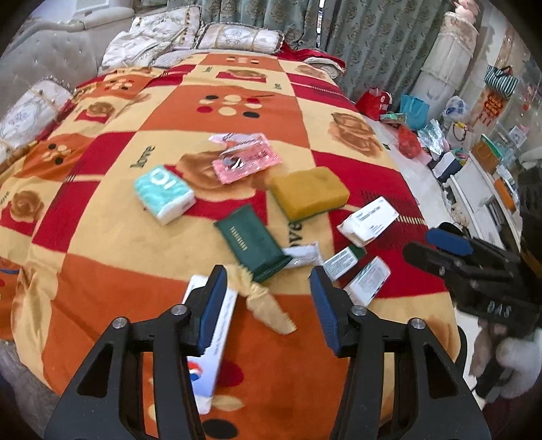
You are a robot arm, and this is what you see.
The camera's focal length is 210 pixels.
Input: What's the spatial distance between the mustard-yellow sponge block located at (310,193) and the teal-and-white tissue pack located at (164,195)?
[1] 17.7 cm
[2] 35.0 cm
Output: [1]
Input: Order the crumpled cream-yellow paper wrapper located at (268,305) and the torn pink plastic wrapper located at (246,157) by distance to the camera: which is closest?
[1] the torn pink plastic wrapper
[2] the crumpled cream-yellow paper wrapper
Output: [2]
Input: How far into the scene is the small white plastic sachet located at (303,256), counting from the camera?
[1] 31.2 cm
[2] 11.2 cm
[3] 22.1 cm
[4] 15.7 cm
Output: [3]
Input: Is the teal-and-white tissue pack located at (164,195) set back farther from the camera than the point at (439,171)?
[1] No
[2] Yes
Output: [1]
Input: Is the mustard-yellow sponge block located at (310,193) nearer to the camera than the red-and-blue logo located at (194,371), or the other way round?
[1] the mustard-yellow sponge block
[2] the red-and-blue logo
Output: [2]
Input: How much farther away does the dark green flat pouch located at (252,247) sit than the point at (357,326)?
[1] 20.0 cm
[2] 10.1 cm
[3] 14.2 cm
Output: [3]
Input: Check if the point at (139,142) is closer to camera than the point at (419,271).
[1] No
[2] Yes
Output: [1]
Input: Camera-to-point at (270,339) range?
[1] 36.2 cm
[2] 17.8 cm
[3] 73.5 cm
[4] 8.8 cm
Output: [2]
